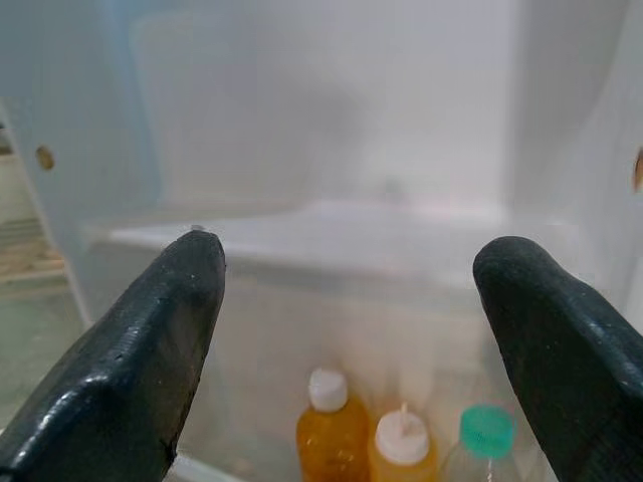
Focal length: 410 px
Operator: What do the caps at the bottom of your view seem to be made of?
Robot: Plastic
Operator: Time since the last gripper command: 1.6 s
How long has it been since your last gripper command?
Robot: It has been 1.6 seconds since my last gripper command.
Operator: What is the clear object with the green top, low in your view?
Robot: A bottle
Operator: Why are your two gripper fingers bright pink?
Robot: They aren't pink; they're black.
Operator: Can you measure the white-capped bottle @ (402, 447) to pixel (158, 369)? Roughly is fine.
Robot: 282 mm.
